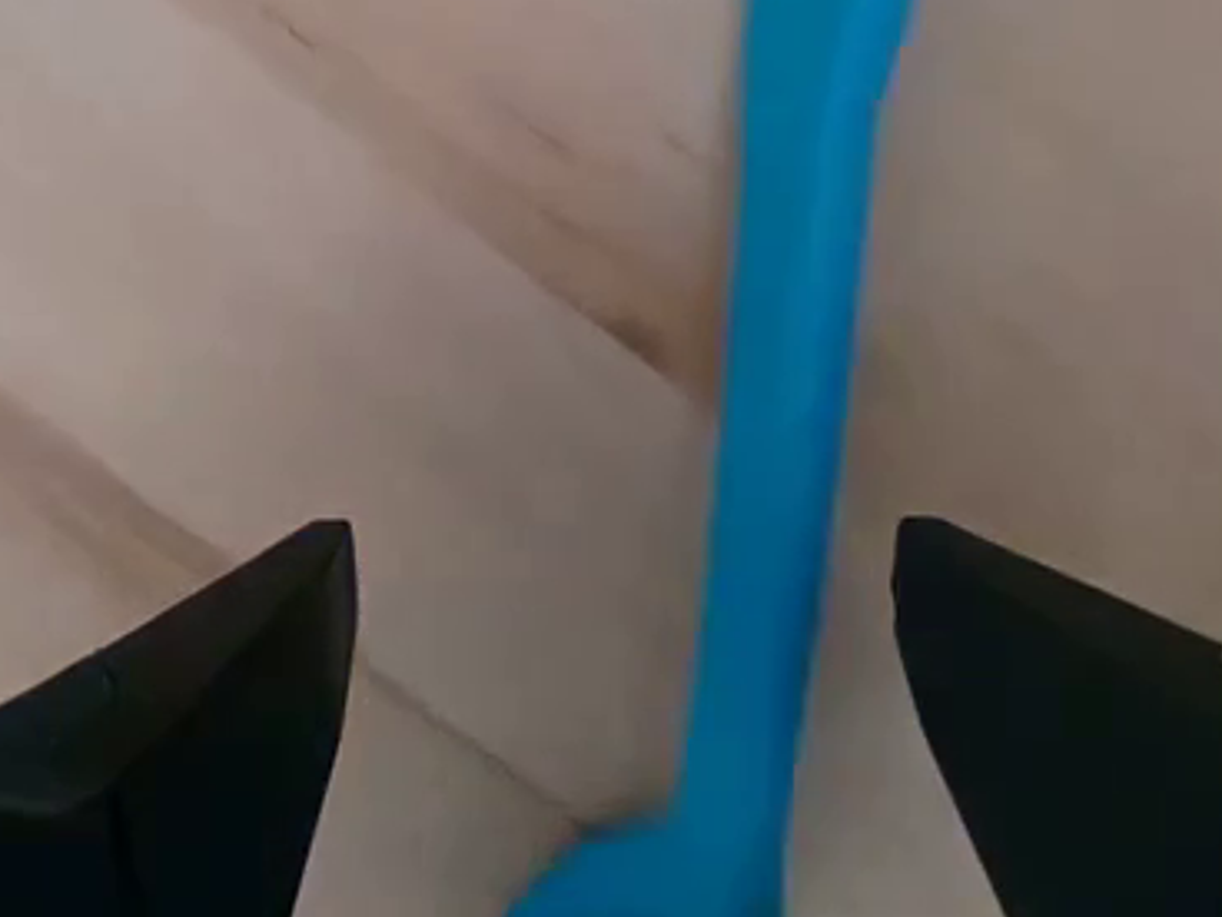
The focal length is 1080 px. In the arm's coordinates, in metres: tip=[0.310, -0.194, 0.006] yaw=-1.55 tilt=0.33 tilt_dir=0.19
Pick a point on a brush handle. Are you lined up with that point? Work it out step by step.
Brush handle: at (811, 350)
Spot straight below the gripper: (632, 550)
Gap right in the image ≈ 0.018 m
Gap up in the image ≈ 0.024 m
Image right, in the arm's axes = (cos(yaw), sin(yaw)) = (cos(-1.55), sin(-1.55)) = (0.021, -1.000)
Image up, in the arm's axes = (-sin(yaw), cos(yaw)) = (1.000, 0.021)
Move = gap right · image right + gap up · image up = 0.018 · (0.021, -1.000) + 0.024 · (1.000, 0.021) = (0.024, -0.017) m
Goal = tip + move = (0.310, -0.194) + (0.024, -0.017) = (0.334, -0.211) m
Distance to move = √(0.024² + (-0.017)²) = 0.029 m
Lined up (within 0.02 m)? 0.029 ≥ 0.02, so no
